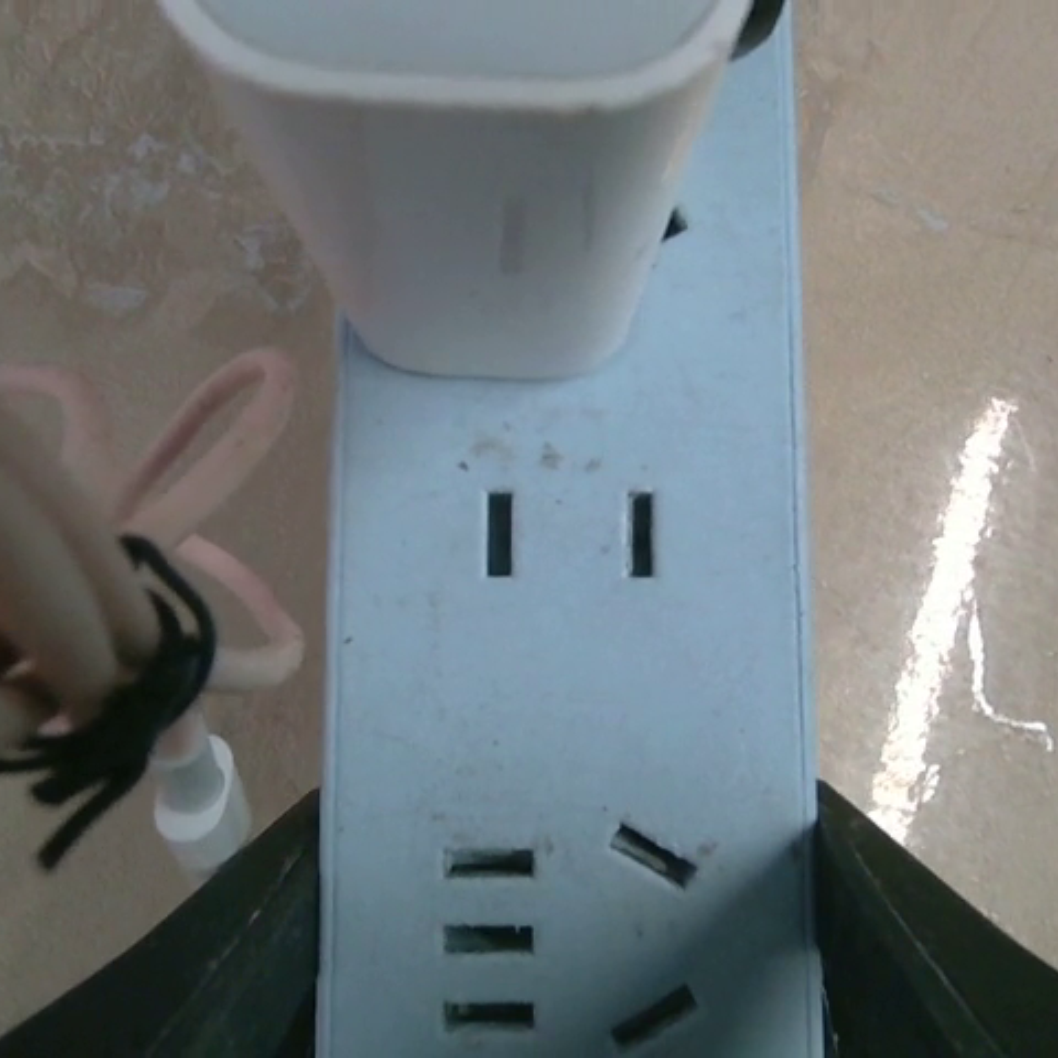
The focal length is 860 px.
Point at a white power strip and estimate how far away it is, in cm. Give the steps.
Location: (567, 821)
Edges: (332, 553), (805, 542)
Size in the image = √((805 − 332)² + (553 − 542)²) = 473 px
Physical size ≈ 4.2 cm
Distance = focal length × physical size ÷ size in the image = 860 × 4.2 ÷ 473 = 7.6 cm
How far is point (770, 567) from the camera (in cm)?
7.7
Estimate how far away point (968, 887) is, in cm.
16.4
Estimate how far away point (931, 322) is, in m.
0.19
